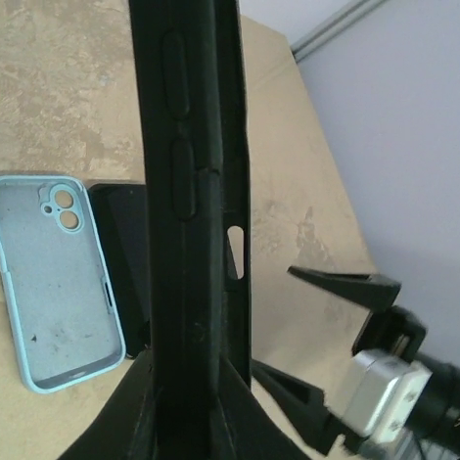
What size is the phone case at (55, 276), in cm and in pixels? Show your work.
True size ≈ 15.2 cm
Opposite edges: (35, 176), (77, 382)
Size in pixels = √((77 − 35)² + (382 − 176)²) = 210 px
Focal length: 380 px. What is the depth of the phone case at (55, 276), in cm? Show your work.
Depth = focal length × true size / size in pixels = 380 × 15.2 / 210 = 27.5 cm
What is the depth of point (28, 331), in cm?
25.4
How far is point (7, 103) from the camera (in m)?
0.30
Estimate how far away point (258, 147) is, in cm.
53.5
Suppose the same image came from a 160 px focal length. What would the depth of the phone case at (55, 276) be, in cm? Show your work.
Depth = focal length × true size / size in pixels = 160 × 15.2 / 210 = 11.6 cm
